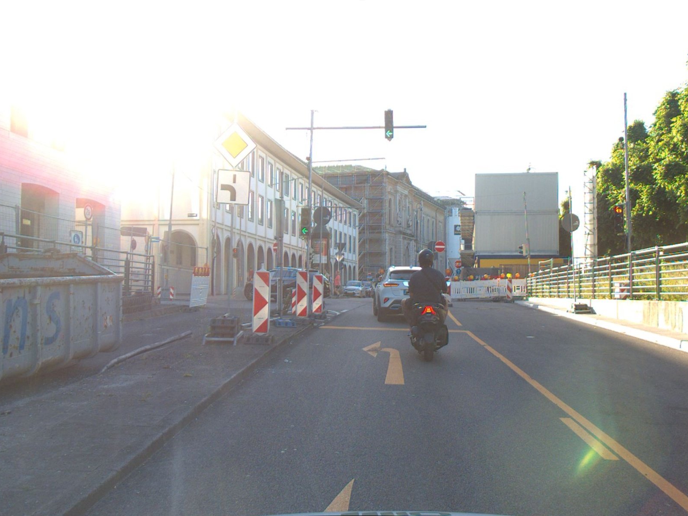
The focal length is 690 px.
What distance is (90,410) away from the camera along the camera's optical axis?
649 cm

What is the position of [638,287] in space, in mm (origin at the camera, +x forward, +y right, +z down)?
(19725, 8438, 816)

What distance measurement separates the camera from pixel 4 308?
716 cm

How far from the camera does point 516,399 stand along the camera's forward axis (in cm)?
791

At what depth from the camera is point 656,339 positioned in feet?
48.1

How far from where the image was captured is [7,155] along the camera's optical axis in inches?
872

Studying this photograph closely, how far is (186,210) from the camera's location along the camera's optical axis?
42351 mm

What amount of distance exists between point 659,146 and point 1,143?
26467 millimetres

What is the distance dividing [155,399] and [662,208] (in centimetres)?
3233

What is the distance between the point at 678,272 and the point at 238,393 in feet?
45.8

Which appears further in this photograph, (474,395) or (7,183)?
(7,183)

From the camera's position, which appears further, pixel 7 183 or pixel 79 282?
pixel 7 183

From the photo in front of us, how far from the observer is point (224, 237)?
45.1 metres

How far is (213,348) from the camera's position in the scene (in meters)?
11.2

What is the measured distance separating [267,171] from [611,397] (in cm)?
4913

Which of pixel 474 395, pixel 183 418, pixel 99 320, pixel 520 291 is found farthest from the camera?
pixel 520 291

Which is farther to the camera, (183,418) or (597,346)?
(597,346)

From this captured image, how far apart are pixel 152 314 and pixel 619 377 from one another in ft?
43.2

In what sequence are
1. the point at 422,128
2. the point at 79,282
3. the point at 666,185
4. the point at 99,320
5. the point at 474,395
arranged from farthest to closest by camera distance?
the point at 666,185, the point at 422,128, the point at 99,320, the point at 79,282, the point at 474,395

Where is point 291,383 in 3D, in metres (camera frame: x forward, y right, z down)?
(8.71, -0.66, 1.50)

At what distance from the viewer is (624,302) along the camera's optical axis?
18.9 metres

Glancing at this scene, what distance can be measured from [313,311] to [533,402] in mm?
12452

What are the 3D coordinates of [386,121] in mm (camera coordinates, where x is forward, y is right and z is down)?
(20753, 1278, -3888)
